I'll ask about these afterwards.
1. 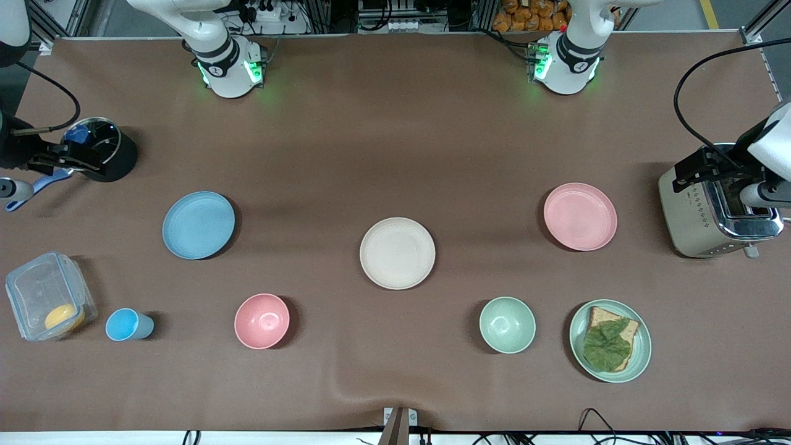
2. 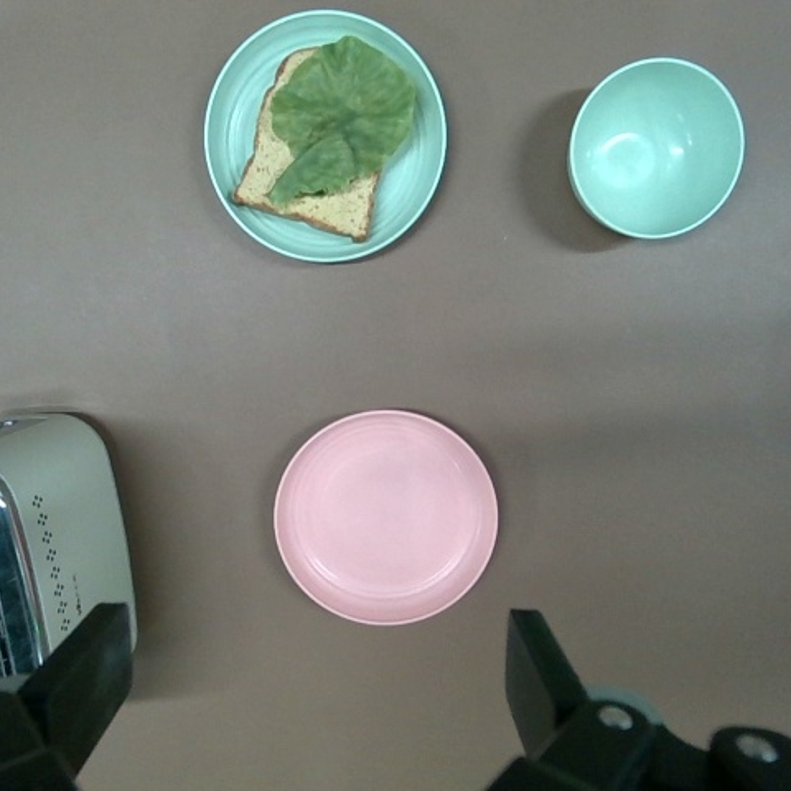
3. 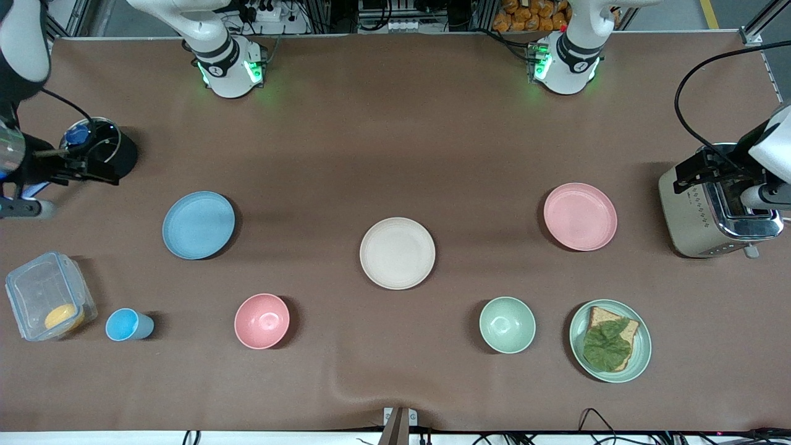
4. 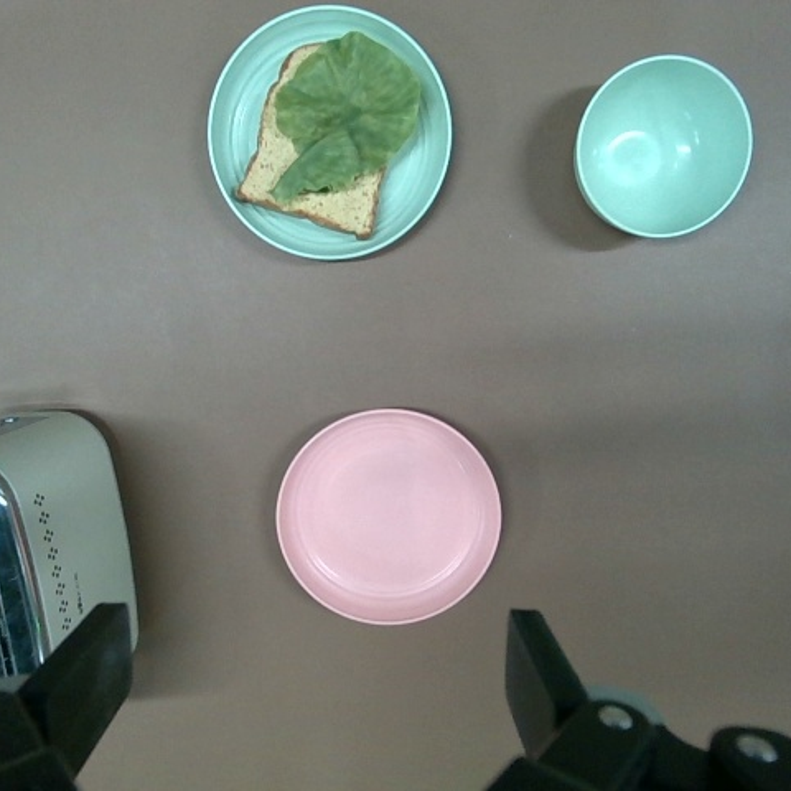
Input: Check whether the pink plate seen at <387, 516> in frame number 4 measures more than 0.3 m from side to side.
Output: no
